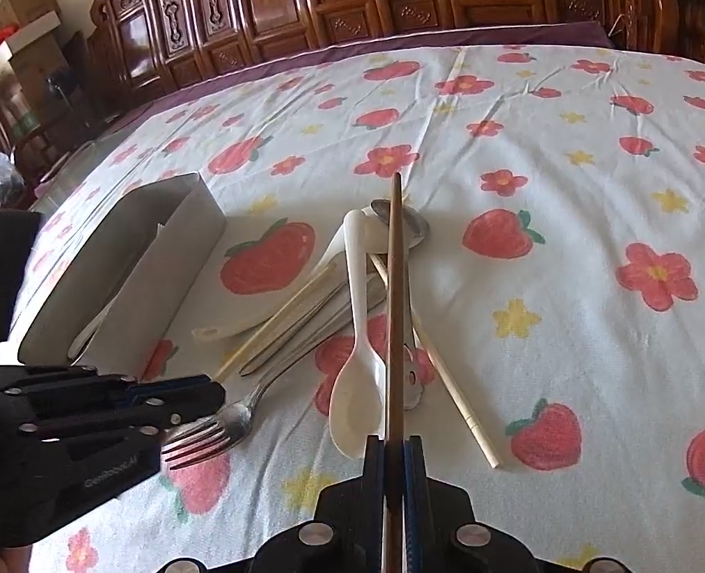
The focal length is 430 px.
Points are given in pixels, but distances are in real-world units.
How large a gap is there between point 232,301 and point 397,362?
0.650 ft

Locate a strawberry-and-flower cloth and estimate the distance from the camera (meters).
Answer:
(639,363), 0.181 meters

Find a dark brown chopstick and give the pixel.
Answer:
[394,308]

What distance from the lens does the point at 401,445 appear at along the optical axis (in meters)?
0.115

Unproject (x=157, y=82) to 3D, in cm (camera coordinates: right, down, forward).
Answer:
(-84.0, -89.2, 155.8)

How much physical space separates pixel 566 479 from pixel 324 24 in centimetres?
142.2

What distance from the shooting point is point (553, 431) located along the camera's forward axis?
174mm

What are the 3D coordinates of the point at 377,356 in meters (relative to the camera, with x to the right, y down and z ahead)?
(0.013, 0.037, 0.224)

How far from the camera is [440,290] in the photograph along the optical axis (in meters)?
0.253

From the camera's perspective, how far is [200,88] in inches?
54.24

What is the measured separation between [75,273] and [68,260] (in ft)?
0.614

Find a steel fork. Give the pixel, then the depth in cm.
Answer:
[215, 429], 23.0 cm

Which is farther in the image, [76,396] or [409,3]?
[409,3]

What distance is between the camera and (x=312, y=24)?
1.220 meters

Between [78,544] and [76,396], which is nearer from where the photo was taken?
[76,396]

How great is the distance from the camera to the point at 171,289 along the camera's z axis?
1.025ft

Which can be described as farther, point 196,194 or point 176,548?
point 196,194

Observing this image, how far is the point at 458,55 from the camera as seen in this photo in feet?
1.785

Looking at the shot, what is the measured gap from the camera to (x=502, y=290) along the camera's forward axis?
0.784ft

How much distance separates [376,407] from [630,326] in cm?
14.5
